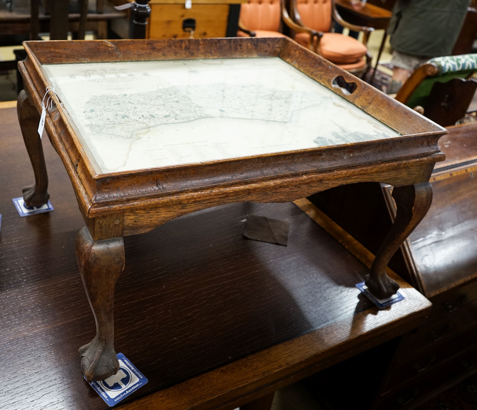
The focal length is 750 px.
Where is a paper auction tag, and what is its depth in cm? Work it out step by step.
Position in the image: (119, 382)
Endpoints: (101, 397), (137, 369)
Size in pixels = sqrt((137 - 101)^2 + (397 - 369)^2) = 46 px
True size ≈ 7.8 cm
Distance from the camera = focal length * true size / size in pixels = 750 * 7.8 / 46 = 127.2 cm
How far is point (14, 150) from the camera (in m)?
1.81
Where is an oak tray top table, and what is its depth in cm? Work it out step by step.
Position in the image: (209, 144)
Endpoints: (28, 149), (443, 132)
Size in pixels = sqrt((443 - 28)^2 + (149 - 132)^2) = 415 px
True size ≈ 70.9 cm
Distance from the camera = focal length * true size / size in pixels = 750 * 70.9 / 415 = 128.1 cm
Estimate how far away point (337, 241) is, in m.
1.73
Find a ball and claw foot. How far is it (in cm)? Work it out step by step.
Position in the image: (98, 360)
Endpoints: (88, 342), (107, 378)
Size in pixels = sqrt((107 - 88)^2 + (378 - 342)^2) = 41 px
True size ≈ 6.4 cm
Distance from the camera = focal length * true size / size in pixels = 750 * 6.4 / 41 = 117.1 cm
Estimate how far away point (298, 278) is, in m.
1.58
